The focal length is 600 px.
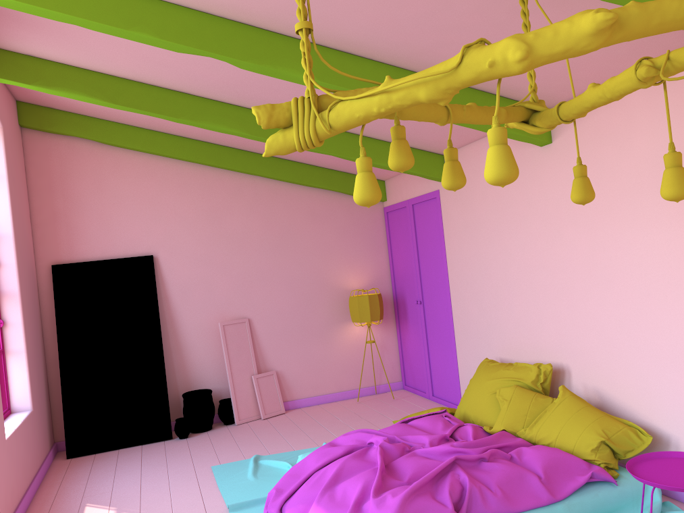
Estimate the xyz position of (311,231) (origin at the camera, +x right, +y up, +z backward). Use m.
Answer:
(-0.41, 0.33, -8.11)

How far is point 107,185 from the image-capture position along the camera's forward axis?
288 inches

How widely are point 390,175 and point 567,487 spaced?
4.92 meters

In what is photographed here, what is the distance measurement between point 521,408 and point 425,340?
2.83 metres

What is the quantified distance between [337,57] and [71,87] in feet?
8.86

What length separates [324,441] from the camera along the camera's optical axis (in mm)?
6291

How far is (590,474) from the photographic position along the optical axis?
3.93m

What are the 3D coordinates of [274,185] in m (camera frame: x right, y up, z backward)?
(-0.90, 0.94, -7.98)

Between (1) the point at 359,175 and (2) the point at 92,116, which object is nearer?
(1) the point at 359,175

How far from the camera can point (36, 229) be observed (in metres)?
7.06

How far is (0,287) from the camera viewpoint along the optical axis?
5993mm

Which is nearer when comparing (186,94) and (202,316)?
(186,94)

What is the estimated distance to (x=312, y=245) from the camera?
8106 mm

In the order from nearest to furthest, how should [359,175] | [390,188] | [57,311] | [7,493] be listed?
[359,175], [7,493], [57,311], [390,188]

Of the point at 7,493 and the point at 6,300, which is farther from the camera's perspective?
the point at 6,300

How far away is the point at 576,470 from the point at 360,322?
4037 mm

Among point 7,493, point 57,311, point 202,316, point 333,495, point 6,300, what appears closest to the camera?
point 333,495

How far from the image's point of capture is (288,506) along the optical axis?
13.8 feet

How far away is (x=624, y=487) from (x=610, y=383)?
85 cm

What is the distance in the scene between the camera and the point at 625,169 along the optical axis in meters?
4.24

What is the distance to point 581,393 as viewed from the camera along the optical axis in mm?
4894

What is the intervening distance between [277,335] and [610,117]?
497 centimetres

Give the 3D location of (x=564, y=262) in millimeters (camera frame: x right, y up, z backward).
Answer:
(1834, -48, -4948)
